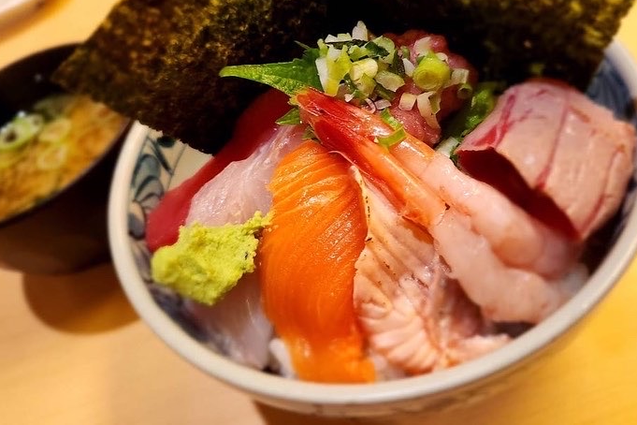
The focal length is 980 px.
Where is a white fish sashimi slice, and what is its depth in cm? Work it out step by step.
Position in the image: (235, 209)
Endpoints: (233, 359), (280, 126)
Apparent size = √((280 − 233)² + (359 − 126)²) = 238 px
Real size ≈ 6.7 cm
Depth = focal length × real size ÷ apparent size = 980 × 6.7 ÷ 238 = 27.6 cm
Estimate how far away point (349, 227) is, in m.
0.258
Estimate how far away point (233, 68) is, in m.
0.282
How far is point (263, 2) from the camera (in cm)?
28.7
